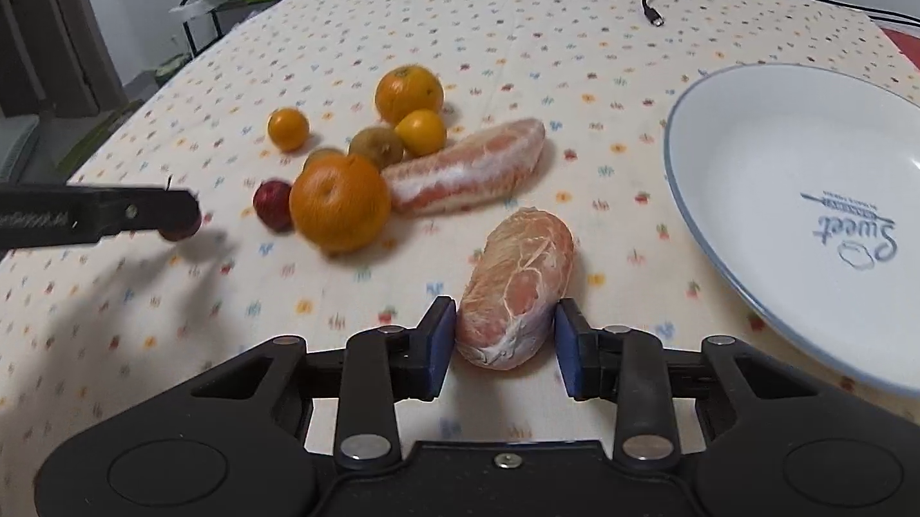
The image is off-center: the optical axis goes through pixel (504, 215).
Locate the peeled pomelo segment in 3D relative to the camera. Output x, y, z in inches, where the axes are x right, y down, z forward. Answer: 0.1, 1.0, 5.4
